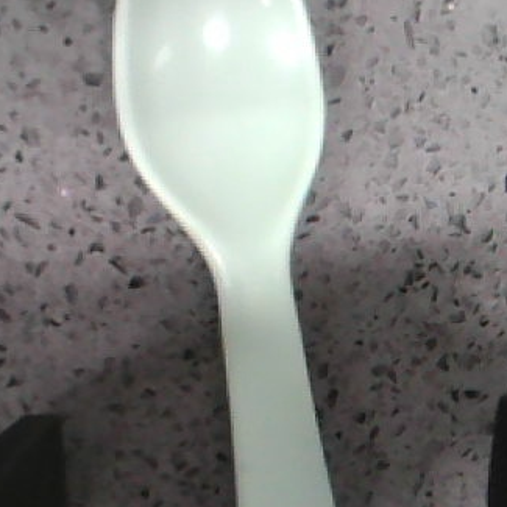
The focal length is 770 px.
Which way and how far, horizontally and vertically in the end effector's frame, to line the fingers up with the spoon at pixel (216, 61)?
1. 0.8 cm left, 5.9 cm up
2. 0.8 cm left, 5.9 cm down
1.

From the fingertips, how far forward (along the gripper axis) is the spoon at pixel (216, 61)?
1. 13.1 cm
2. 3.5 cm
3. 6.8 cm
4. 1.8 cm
4.

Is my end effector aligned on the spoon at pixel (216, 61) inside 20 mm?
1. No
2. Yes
1.

